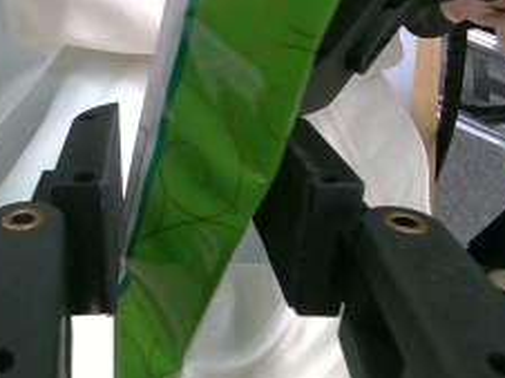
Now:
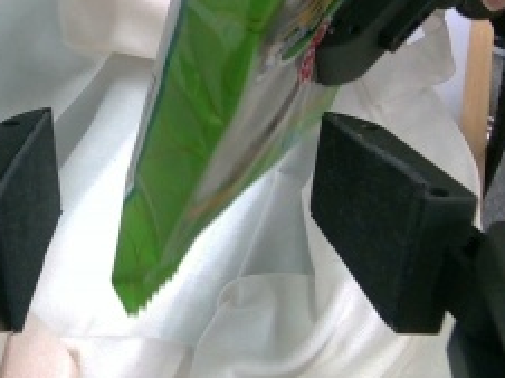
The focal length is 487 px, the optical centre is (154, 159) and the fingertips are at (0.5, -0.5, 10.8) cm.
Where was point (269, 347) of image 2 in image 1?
[228, 339]
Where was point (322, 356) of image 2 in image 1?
[281, 345]
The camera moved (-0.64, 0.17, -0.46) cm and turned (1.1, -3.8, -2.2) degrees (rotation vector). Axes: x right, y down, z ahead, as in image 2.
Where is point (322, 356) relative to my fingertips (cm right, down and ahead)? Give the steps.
Match in image 1: (281, 345)
Lens distortion: small, but there's too little parallax to triangulate reliably
Estimated depth ≈ 17.3 cm
Right of the camera = (x − centre x) × depth / focal length = (322 − 154) × 17.3 / 487 = 6.0 cm
Down from the camera = (y − centre y) × depth / focal length = (356 − 159) × 17.3 / 487 = 7.0 cm
Offset = (right, down, depth) − fingertips = (6.0, 7.0, 17.3) − (0.5, -0.5, 10.8) = (5.5, 7.5, 6.5) cm
Would closing now pinch that exact spot? no
